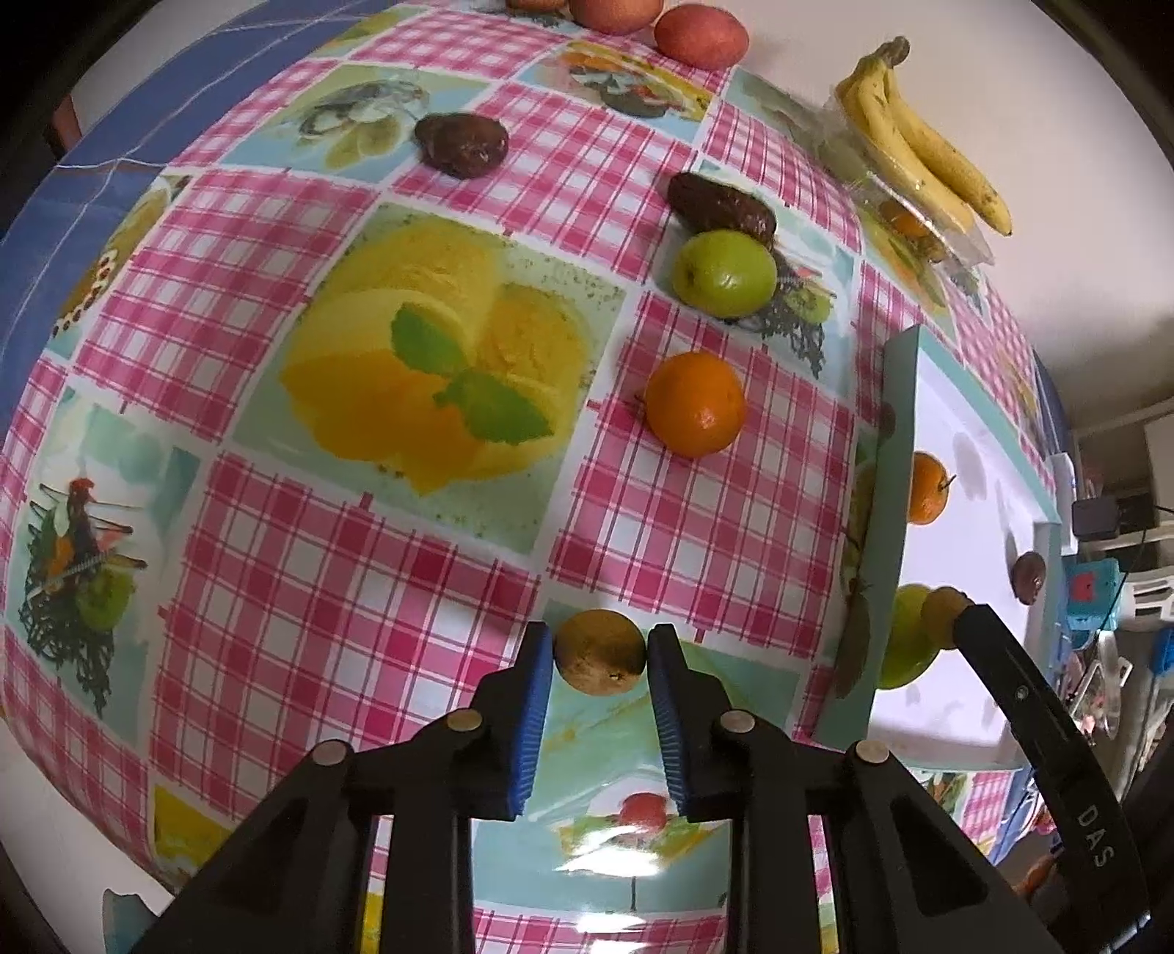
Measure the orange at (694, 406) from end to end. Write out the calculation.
True span ≈ 3.4 cm
Edge pixels: (682, 354), (705, 454)
Apparent span = √((705 − 682)² + (454 − 354)²) = 103 px
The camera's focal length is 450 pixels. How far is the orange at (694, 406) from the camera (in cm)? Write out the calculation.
Distance = focal length × true span / apparent span = 450 × 3.4 / 103 = 14.9 cm
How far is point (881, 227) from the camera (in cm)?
24.8
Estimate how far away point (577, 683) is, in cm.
11.9
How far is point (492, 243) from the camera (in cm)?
15.2
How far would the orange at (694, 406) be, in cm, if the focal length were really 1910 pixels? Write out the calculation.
Distance = focal length × true span / apparent span = 1910 × 3.4 / 103 = 63.0 cm
